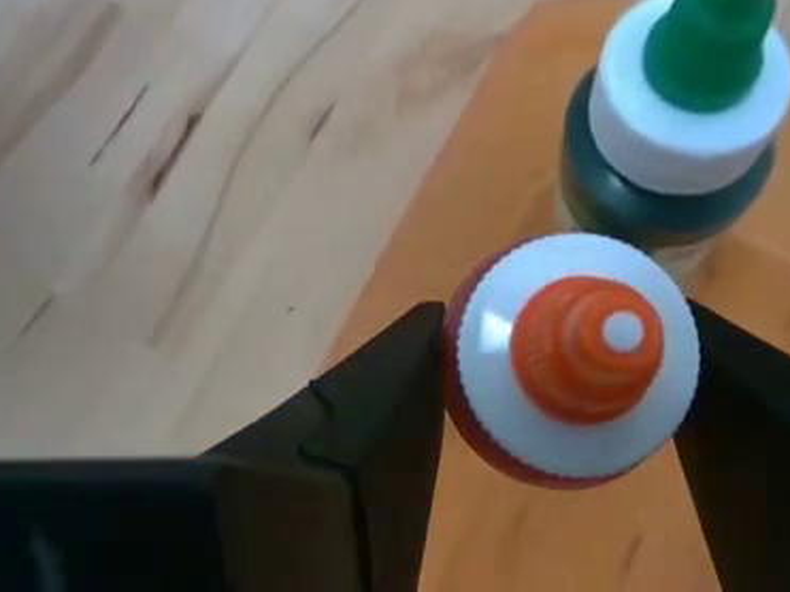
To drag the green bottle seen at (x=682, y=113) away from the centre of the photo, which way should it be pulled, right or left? right
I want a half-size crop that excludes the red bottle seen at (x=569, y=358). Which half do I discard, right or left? right
